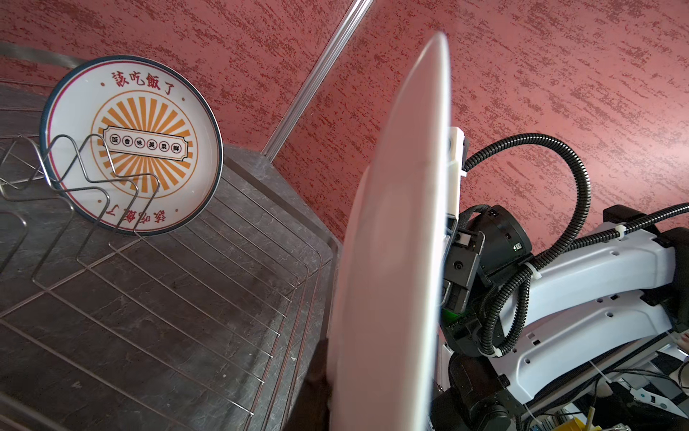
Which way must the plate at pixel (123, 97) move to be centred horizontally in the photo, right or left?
right

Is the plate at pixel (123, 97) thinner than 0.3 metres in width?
yes

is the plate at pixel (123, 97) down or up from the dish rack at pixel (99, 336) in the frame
up

